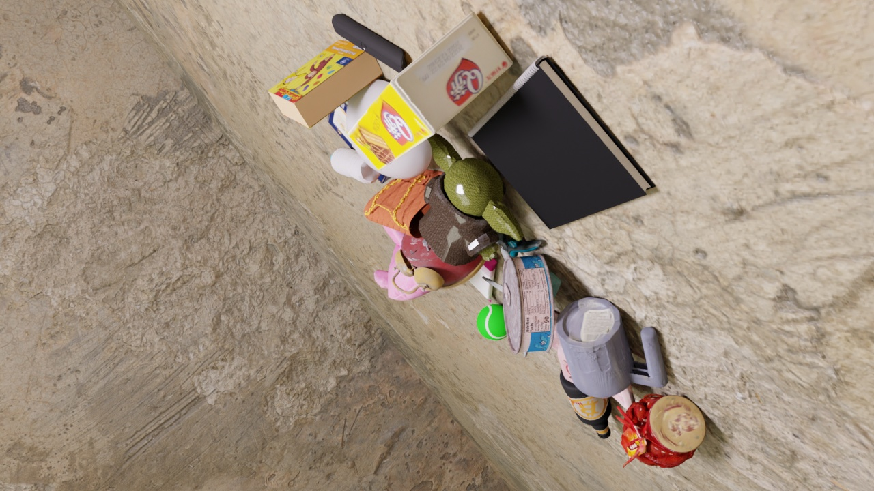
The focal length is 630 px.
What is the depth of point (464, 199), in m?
0.755
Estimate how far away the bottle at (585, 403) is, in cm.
101.2
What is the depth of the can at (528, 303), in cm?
83.0
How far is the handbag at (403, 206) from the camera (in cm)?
93.3
